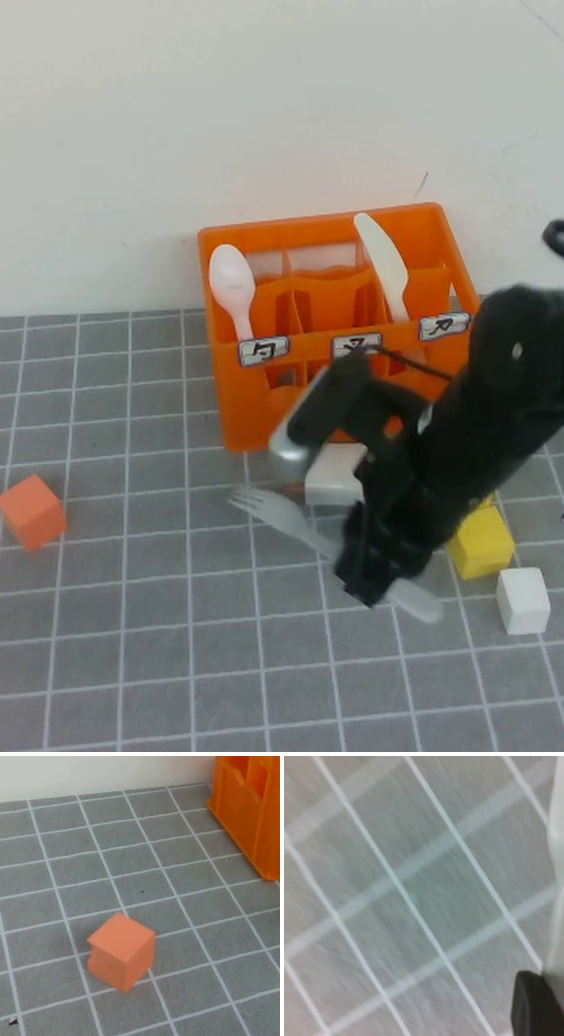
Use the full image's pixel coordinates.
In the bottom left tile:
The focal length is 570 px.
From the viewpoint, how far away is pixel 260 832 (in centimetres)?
50.1

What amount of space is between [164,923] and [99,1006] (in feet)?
0.316

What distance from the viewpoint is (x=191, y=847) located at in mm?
557

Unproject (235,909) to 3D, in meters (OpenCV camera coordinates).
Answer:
(0.083, 0.012, 0.497)

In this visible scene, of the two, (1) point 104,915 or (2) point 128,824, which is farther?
(2) point 128,824

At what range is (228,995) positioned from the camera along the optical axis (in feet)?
1.417

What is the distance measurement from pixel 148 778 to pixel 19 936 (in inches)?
9.68

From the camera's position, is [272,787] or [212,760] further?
[212,760]

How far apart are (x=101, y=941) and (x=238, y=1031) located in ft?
0.385

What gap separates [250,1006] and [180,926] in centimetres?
9.3

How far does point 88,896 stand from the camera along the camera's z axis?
0.504 m

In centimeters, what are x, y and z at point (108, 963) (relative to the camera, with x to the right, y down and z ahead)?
(-2.3, 4.8, 42.2)

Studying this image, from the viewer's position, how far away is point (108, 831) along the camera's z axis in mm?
570

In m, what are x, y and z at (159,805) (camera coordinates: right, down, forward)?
(0.020, -0.095, 0.606)

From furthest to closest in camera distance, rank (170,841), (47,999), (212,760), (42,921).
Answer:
(212,760)
(170,841)
(42,921)
(47,999)

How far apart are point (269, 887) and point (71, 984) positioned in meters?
0.200

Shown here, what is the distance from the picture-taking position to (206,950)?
1.519ft

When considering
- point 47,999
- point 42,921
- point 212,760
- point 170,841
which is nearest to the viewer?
point 47,999

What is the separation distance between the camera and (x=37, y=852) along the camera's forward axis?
1.786 feet

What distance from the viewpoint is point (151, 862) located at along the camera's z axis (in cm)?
53.9

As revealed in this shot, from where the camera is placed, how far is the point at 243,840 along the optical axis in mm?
542

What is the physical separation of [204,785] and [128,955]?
0.291 meters
